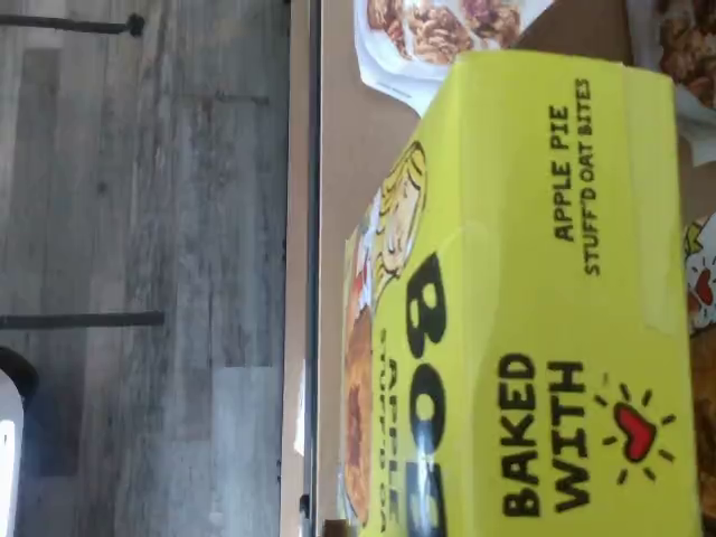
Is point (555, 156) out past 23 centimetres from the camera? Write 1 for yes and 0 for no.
0

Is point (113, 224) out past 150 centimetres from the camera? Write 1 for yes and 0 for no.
0

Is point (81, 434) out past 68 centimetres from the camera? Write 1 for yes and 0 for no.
1

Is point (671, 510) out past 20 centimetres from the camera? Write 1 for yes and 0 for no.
0

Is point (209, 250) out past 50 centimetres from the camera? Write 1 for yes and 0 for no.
1

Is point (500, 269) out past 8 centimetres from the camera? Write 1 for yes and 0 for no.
1

